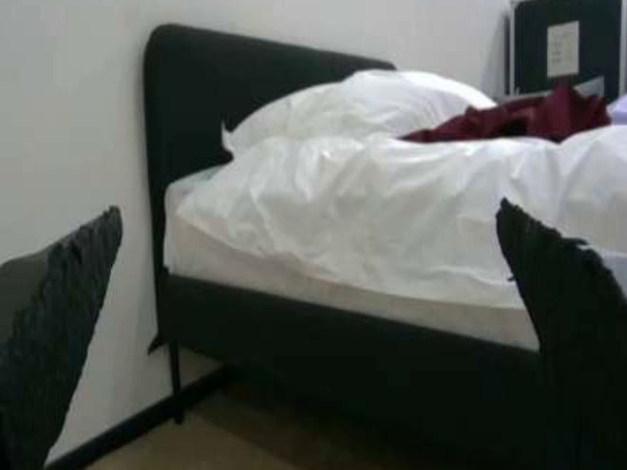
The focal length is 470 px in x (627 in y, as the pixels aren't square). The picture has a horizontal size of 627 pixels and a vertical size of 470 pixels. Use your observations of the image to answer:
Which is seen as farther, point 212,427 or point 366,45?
point 366,45

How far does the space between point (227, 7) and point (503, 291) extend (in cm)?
103.3

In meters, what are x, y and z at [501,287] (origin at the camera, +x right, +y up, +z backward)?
(0.258, -0.054, -0.663)

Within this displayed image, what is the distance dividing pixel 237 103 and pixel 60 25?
1.640 feet

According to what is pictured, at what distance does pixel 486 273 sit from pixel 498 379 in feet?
0.40

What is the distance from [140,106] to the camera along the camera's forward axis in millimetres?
1142

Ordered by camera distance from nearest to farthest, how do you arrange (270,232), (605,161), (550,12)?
1. (605,161)
2. (270,232)
3. (550,12)

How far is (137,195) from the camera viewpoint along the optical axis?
1155 millimetres

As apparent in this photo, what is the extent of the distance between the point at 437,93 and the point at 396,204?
2.125ft

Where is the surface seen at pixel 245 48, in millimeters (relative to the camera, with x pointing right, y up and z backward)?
(-202, 412, -1346)

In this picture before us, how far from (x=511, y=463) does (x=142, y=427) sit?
87.7 cm

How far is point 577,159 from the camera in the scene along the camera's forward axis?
2.099ft

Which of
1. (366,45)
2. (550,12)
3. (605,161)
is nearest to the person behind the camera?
(605,161)

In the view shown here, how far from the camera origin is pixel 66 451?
40.58 inches

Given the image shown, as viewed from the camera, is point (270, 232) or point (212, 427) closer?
point (270, 232)

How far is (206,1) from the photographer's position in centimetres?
128.8

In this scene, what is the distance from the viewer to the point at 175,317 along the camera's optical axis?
117.8 centimetres

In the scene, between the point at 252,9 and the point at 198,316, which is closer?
the point at 198,316

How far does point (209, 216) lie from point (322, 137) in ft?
0.97

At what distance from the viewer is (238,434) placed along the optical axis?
116.0cm

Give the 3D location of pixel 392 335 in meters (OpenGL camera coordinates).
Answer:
(0.131, -0.127, -0.793)

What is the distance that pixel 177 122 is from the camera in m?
1.20

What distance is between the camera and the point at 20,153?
36.28 inches
